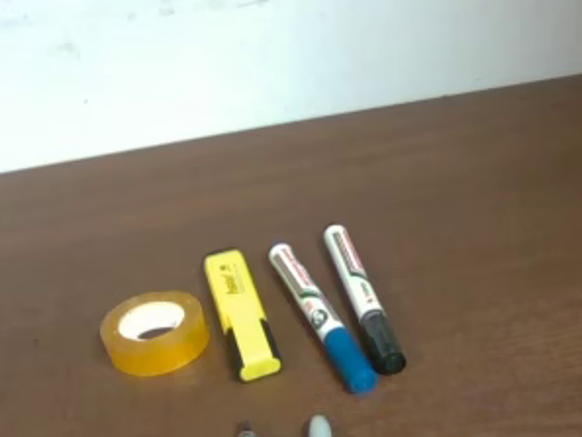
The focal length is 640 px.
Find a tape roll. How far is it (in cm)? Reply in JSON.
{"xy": [155, 310], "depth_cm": 37.1}
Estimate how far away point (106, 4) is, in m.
0.517
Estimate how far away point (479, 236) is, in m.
0.437
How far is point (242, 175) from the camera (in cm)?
53.7
